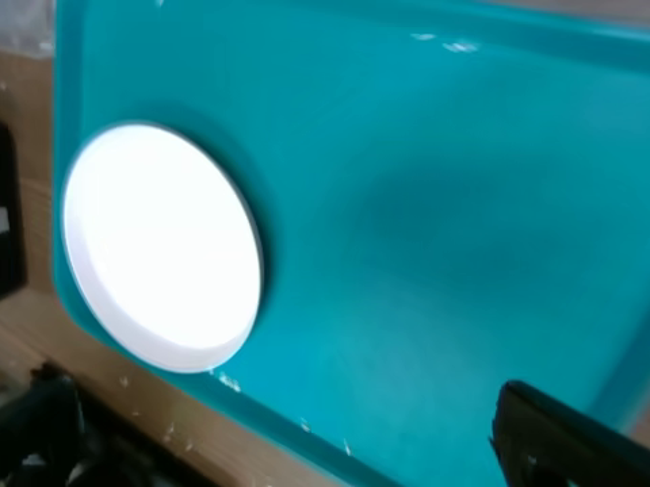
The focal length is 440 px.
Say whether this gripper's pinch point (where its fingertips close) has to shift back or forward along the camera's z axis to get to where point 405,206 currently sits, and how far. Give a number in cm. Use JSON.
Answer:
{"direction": "forward", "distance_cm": 16.0}

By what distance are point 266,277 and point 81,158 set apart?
0.168 m

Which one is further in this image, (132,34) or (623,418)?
(132,34)

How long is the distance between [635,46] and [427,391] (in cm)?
20.6

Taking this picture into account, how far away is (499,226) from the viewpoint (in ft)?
0.786

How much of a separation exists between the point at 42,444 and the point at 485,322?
22.9 cm

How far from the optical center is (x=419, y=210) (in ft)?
0.829

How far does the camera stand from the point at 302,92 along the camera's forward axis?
25.8cm

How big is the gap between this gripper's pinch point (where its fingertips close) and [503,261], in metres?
0.183

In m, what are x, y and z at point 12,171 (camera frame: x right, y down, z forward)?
(-0.285, -0.066, 0.374)

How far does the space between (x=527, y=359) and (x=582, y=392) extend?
0.102 ft

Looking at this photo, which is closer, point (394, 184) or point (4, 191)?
point (394, 184)

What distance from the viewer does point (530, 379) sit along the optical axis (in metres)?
0.255

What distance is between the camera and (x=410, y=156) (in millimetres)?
246

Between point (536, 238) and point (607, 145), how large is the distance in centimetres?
5.3

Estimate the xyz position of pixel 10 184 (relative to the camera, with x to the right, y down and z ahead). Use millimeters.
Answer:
(-288, -54, 375)

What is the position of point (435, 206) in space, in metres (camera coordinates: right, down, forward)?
(0.060, -0.021, 0.249)

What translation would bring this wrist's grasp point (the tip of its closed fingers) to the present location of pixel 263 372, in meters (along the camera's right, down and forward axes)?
(-0.038, 0.062, 0.232)

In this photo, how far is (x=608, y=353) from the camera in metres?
0.236

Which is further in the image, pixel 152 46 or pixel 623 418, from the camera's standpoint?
pixel 152 46

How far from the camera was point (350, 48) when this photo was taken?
0.795 feet

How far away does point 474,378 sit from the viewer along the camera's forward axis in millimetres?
267

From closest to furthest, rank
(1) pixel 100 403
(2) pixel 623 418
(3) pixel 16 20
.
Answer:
(2) pixel 623 418 → (3) pixel 16 20 → (1) pixel 100 403

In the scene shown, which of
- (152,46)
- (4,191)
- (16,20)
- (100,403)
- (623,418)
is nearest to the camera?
(623,418)

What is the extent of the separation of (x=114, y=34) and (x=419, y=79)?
0.710 ft

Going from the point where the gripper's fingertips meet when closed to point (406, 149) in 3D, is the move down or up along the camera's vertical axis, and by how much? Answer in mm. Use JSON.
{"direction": "up", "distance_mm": 86}

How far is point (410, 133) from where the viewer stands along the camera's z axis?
0.243m
